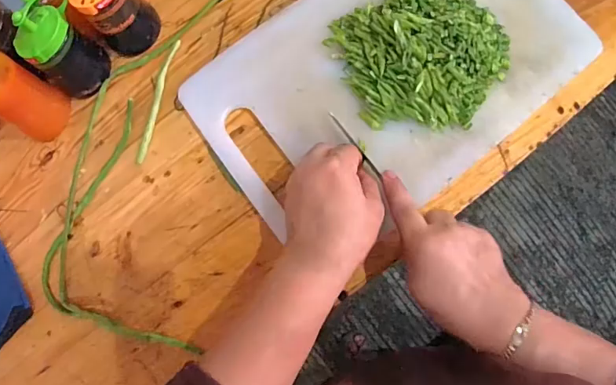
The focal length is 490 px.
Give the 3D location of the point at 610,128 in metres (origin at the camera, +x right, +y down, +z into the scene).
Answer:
(0.884, -0.185, 1.211)

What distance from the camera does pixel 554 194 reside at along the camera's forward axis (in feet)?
3.927

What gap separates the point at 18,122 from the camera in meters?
0.440

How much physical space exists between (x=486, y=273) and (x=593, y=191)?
1.062 metres

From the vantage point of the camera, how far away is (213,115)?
483mm

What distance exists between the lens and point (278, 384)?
0.352 metres

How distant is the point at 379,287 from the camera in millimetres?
516

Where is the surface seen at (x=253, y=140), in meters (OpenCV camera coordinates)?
(-0.054, -0.052, 0.475)

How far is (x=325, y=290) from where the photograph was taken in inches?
14.25

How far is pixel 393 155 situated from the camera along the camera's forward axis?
446 mm

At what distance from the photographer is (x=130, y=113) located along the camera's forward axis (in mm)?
478

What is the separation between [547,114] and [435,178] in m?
0.140

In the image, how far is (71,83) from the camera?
1.631ft

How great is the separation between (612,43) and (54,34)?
586 millimetres

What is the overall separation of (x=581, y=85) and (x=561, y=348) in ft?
0.913

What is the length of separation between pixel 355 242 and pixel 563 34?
320mm

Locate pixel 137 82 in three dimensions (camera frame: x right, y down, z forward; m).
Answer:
(-0.191, -0.121, 0.505)
